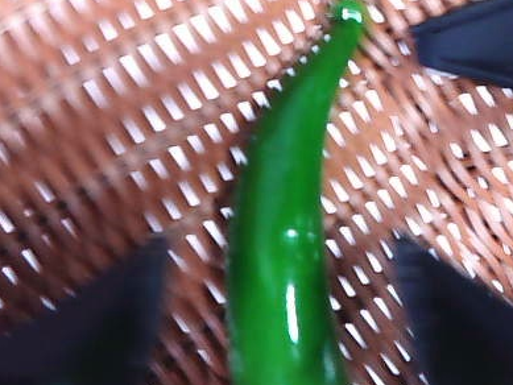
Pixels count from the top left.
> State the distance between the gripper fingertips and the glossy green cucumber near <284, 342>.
About 4.3 centimeters.
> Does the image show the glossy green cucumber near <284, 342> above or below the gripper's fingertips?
Below.
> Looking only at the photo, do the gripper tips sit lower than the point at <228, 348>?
No.
